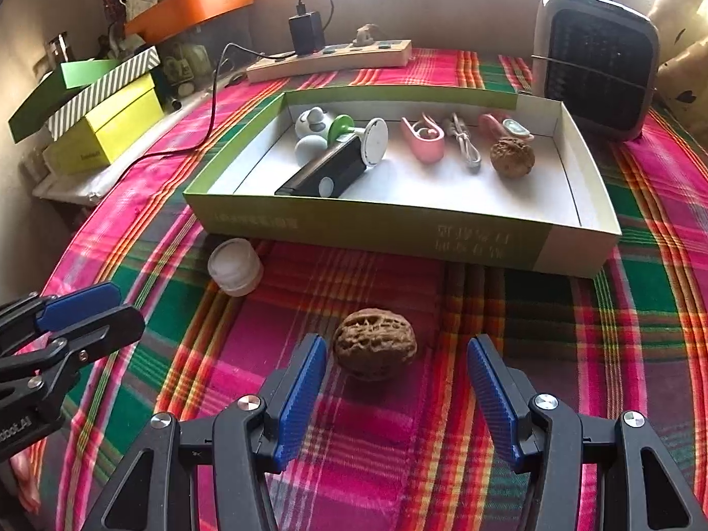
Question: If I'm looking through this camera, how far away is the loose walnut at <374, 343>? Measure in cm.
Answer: 10.6cm

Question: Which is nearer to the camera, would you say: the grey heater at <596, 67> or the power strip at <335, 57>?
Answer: The grey heater

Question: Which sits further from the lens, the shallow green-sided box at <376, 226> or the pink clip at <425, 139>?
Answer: The pink clip

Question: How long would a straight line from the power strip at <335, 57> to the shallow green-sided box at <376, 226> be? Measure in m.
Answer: 0.354m

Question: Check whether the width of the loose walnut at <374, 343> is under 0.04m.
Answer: Yes

